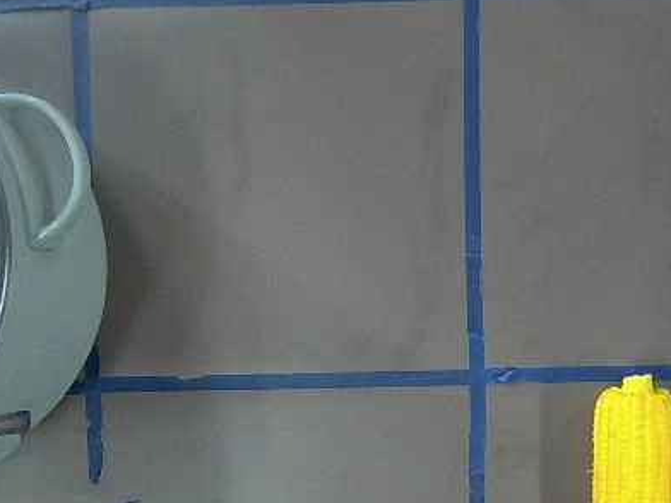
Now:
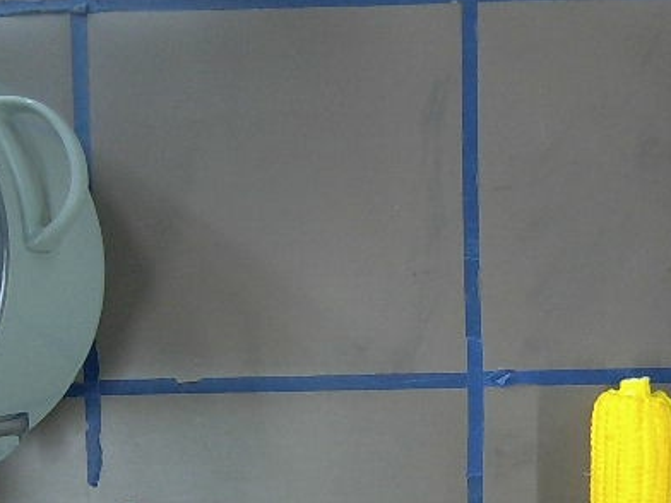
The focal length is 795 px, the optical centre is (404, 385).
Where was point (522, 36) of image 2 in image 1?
[525, 33]
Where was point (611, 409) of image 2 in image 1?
[614, 407]
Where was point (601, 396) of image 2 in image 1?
[604, 393]
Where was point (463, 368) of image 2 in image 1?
[464, 365]
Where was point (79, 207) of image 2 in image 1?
[81, 205]
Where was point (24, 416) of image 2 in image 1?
[26, 414]
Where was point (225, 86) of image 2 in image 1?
[226, 83]
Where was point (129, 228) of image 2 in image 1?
[130, 225]
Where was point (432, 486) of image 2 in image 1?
[434, 484]
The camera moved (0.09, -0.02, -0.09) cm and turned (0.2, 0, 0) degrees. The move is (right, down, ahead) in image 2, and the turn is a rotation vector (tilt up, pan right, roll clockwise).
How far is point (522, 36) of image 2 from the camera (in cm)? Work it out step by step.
Match in image 1: (525, 33)
Lens distortion: small
With the camera's turn undone = (525, 33) rotated by (-0.2, 0, 0) degrees = (525, 36)
Disparity in x = 525 - 522 = 3 px, too small to triangulate
Depth by eye ≈ 48.5 cm
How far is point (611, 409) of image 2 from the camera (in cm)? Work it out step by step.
Match in image 1: (614, 407)
Lens distortion: small
With the camera's turn undone = (614, 407) rotated by (-0.2, 0, 0) degrees = (614, 410)
Disparity in x = 614 - 611 = 3 px, too small to triangulate
Depth by eye ≈ 46.6 cm
